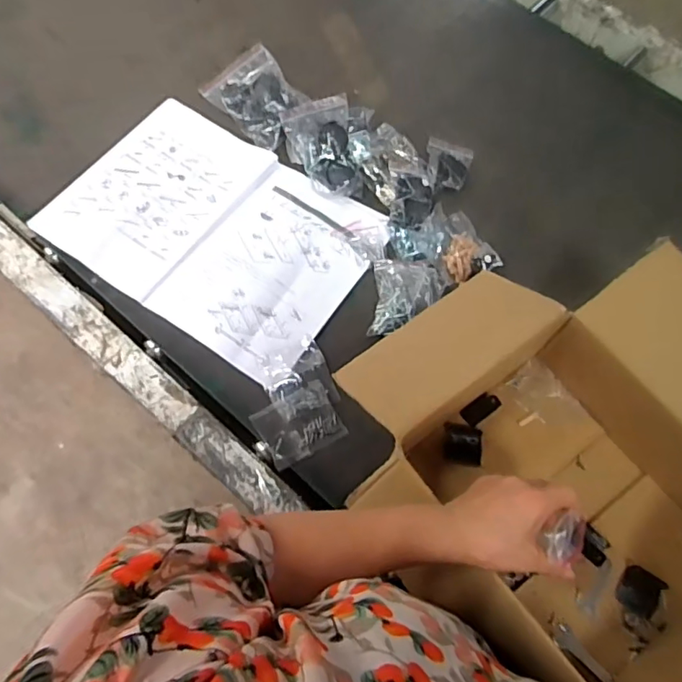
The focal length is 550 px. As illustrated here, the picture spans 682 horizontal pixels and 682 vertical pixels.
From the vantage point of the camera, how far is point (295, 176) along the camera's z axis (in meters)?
0.795

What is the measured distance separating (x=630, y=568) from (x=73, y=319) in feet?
2.379

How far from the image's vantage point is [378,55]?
0.901 m

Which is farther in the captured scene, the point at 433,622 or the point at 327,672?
the point at 433,622

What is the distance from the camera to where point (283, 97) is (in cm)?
80.4

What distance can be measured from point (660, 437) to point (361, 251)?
424mm

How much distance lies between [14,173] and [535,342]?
0.725m

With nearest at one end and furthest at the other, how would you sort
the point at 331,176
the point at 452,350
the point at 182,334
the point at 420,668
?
the point at 420,668, the point at 452,350, the point at 182,334, the point at 331,176

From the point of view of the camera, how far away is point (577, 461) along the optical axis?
647mm

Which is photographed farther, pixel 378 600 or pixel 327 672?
pixel 378 600

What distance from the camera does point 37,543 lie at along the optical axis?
4.633 ft

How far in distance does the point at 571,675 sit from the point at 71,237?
2.447 ft

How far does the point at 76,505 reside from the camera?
145.7 centimetres

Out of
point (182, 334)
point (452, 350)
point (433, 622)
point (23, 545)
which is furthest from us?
point (23, 545)

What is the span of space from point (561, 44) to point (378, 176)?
44.4cm

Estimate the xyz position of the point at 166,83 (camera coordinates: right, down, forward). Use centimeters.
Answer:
(-27.0, -39.9, 85.8)

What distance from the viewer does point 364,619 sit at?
285 millimetres

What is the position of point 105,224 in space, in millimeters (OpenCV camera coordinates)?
(-319, -158, 746)

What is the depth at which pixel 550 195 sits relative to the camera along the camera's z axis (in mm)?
789

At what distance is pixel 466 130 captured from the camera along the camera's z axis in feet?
2.721

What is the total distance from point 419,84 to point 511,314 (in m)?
0.468

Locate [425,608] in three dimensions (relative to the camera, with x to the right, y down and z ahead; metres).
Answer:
(0.049, 0.155, 0.314)

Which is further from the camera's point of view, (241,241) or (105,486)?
(105,486)
